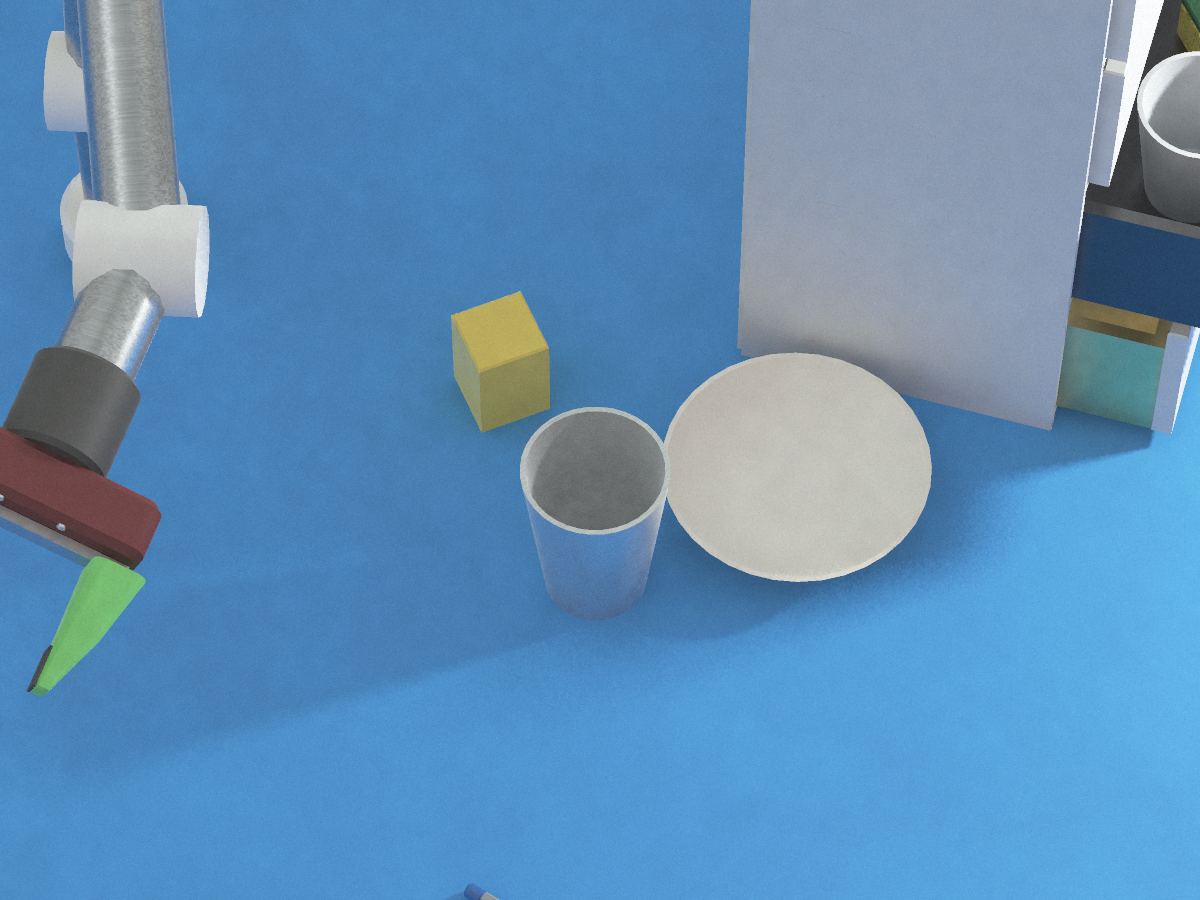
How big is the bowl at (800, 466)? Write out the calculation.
Actual size ≈ 15.0 cm
Edges: (671, 474), (930, 459)
Size in pixels = √((930 − 671)² + (474 − 459)²) = 259 px
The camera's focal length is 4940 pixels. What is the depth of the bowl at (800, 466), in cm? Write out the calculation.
Depth = focal length × actual size / size in pixels = 4940 × 15.0 / 259 = 286.1 cm
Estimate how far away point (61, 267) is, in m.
2.950
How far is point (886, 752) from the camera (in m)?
2.773
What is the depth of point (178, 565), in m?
2.839
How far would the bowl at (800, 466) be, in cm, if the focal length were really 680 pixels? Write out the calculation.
Depth = focal length × actual size / size in pixels = 680 × 15.0 / 259 = 39.4 cm
